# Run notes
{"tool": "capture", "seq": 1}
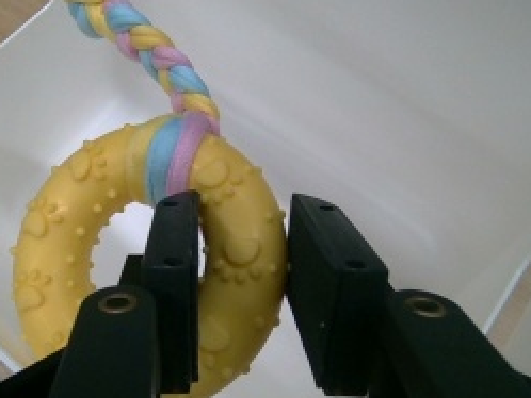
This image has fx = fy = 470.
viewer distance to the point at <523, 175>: 8 in
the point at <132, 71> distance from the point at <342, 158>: 6 in
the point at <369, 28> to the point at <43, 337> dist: 7 in
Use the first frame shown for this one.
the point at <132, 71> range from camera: 12 in
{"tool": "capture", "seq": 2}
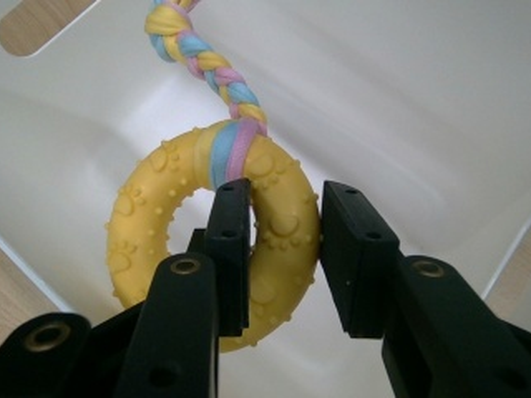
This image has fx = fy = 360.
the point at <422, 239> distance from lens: 9 in
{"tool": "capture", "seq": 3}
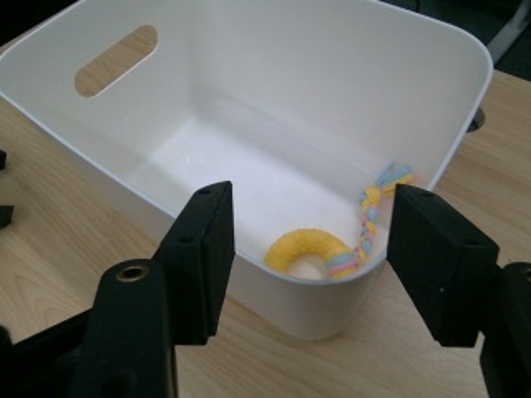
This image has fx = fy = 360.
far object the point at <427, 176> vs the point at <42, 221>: The point at <42, 221>
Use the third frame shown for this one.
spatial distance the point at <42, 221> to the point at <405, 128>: 13 in
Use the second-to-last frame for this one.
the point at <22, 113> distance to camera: 8 in
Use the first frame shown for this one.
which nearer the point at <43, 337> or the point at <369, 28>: The point at <43, 337>
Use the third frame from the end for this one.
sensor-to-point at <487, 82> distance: 8 in
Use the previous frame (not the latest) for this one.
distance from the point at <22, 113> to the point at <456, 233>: 11 in
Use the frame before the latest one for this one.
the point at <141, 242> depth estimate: 4 in
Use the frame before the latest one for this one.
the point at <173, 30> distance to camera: 5 in
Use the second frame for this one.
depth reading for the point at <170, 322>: 2 in
